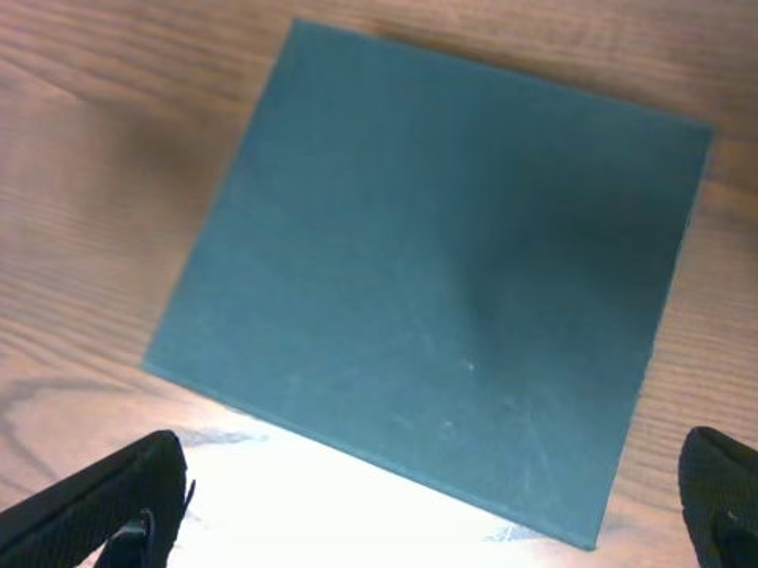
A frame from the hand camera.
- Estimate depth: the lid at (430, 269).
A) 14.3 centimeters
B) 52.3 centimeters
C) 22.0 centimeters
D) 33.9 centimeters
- C
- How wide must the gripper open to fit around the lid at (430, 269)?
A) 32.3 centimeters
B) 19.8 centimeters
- B
